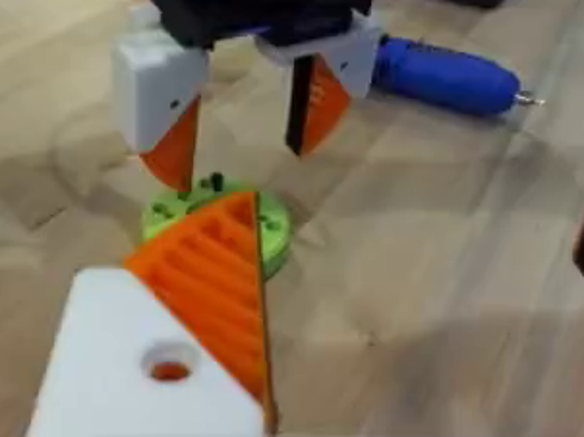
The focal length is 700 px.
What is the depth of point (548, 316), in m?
0.402
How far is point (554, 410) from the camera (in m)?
0.350
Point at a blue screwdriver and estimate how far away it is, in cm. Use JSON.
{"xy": [453, 80], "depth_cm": 56.4}
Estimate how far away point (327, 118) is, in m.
0.417
